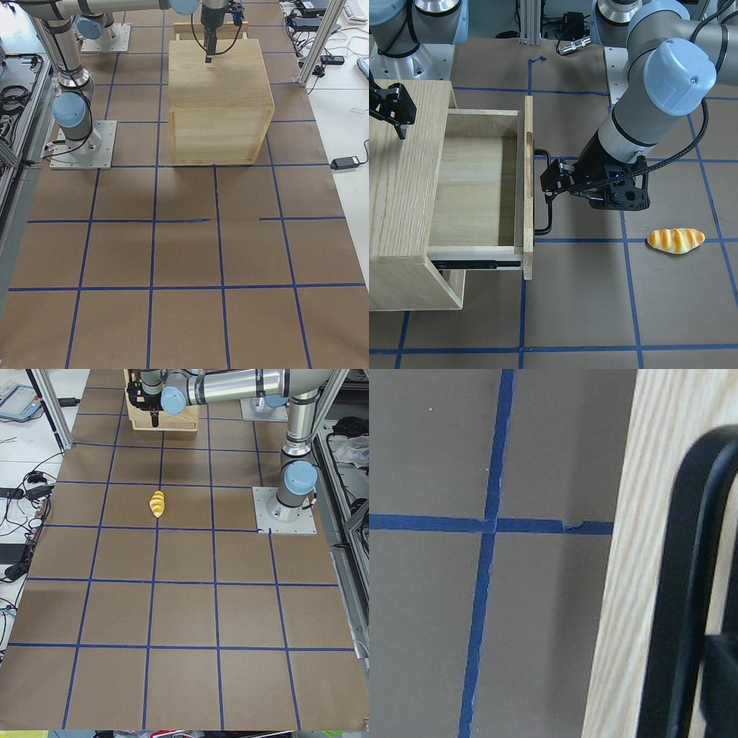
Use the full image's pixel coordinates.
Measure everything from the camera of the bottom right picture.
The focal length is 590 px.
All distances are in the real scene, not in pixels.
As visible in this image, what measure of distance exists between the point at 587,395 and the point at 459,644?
7.38 inches

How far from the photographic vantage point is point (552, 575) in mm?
416

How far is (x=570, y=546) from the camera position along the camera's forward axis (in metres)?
0.415

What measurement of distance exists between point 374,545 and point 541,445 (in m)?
0.125

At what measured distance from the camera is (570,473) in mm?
398

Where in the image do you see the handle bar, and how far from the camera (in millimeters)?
[694, 589], 143 millimeters

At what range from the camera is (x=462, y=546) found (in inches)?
14.94

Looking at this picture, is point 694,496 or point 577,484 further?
point 577,484

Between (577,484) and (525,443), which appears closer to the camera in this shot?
(525,443)

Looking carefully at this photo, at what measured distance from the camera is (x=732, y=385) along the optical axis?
196mm

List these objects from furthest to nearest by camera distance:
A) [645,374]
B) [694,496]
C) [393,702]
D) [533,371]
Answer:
[393,702] → [533,371] → [645,374] → [694,496]

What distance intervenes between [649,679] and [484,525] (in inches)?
9.55

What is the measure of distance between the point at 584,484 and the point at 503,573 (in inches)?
3.22

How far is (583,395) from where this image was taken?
384mm

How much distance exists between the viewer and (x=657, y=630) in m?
0.152

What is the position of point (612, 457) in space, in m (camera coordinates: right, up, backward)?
(0.041, 0.066, -0.408)

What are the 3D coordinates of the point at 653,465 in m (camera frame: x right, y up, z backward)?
(0.037, 0.034, -0.226)

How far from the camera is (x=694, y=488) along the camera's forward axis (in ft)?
0.466
